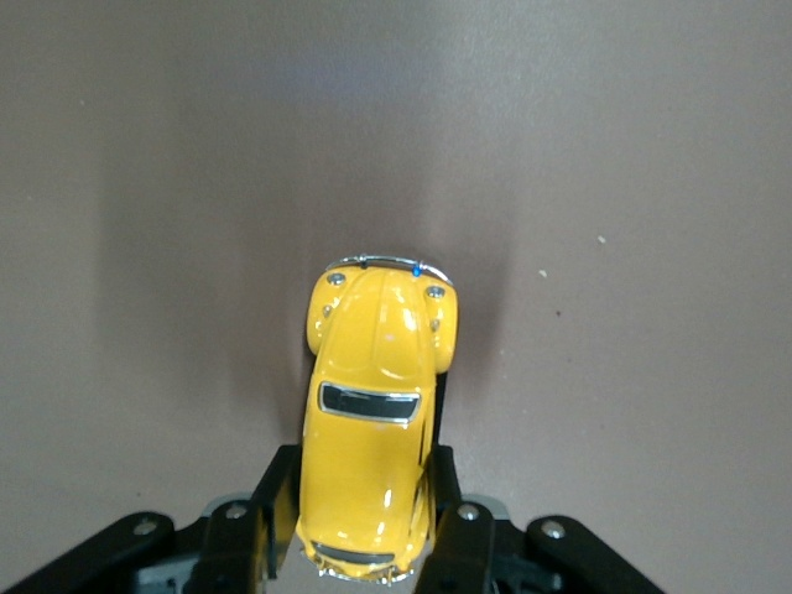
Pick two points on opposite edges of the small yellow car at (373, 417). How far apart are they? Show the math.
Actual span ≈ 3.7 cm
Opposite edges: (306, 411), (433, 424)
Span in the image = √((433 - 306)² + (424 - 411)²) = 128 px
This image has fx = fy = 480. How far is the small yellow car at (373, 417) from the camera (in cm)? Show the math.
Depth = focal length × actual span / span in the image = 480 × 3.7 / 128 = 13.9 cm
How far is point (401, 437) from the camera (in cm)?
13.6
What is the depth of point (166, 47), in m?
0.155
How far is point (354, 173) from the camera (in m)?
0.161
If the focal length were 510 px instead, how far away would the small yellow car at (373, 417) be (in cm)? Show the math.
Depth = focal length × actual span / span in the image = 510 × 3.7 / 128 = 14.7 cm
